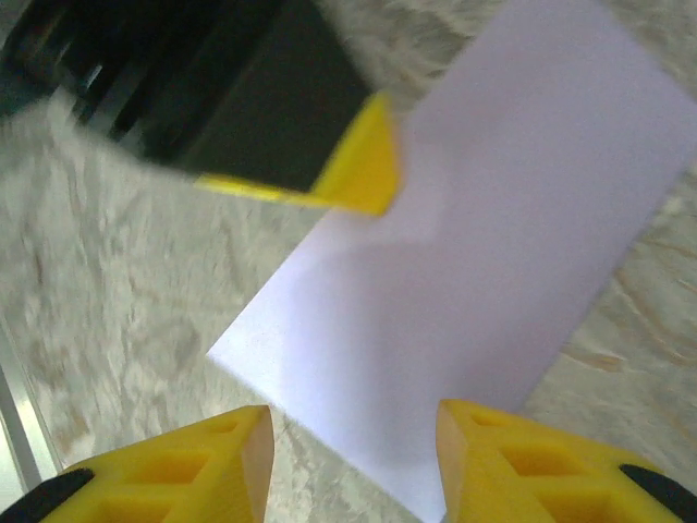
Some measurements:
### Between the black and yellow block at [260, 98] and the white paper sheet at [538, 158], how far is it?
11cm

